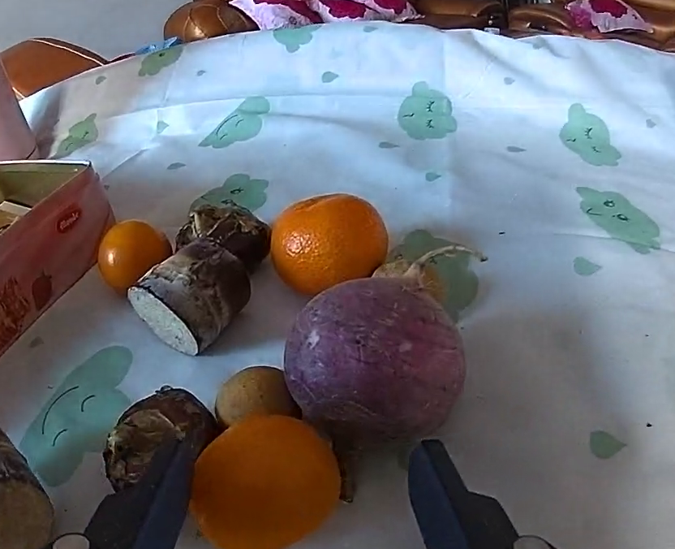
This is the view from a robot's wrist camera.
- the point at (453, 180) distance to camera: 0.27 m
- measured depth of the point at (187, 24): 2.29 m
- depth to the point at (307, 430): 0.12 m
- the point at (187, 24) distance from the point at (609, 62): 2.47 m
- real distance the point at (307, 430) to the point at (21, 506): 0.09 m
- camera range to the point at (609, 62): 0.33 m
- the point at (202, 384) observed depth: 0.17 m
